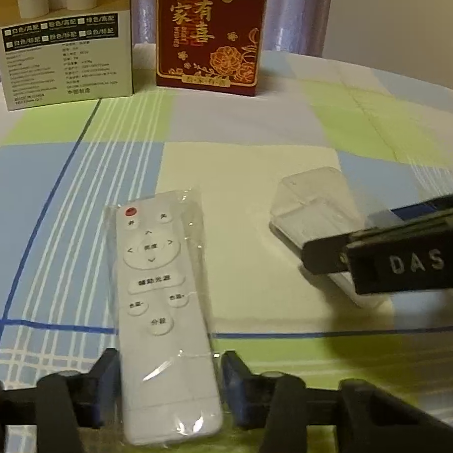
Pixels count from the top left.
Keeping the camera still, which direction would the white product box near [66, 51] have to move to be centred left-to-right in the image? Answer left or right. Return JSON. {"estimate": "right"}
Picture-wise, is the white remote up or down from the white product box near [66, 51]? Return JSON. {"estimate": "down"}
Is the white remote narrower than a width of 69mm? Return JSON. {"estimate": true}
Taking the red gift box near [212, 27] as the starting point, is the white remote up or down in the frame? Return JSON. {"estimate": "down"}
If the robot picked up the red gift box near [212, 27], which horizontal direction would it need to carry it to reach the white product box near [66, 51]? Return JSON. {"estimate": "left"}
To bring the white product box near [66, 51] to the white remote, should the robot move it toward the left or the right side of the image? Return JSON. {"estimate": "right"}
Seen from the camera, does the white remote have to move closer or farther to get over to the red gift box near [212, 27]? Return JSON. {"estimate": "farther"}
